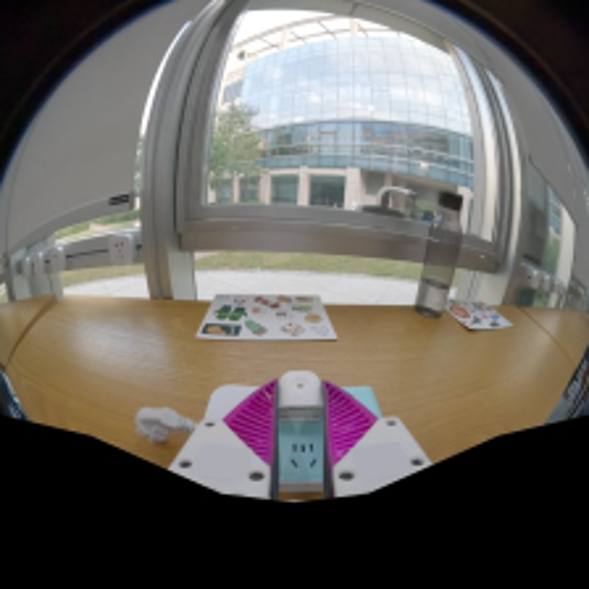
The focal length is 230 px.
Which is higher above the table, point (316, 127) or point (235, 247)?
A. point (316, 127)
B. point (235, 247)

A

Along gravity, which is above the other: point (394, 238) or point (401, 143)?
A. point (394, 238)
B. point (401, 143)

B

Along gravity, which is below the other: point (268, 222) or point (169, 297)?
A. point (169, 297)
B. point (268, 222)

A

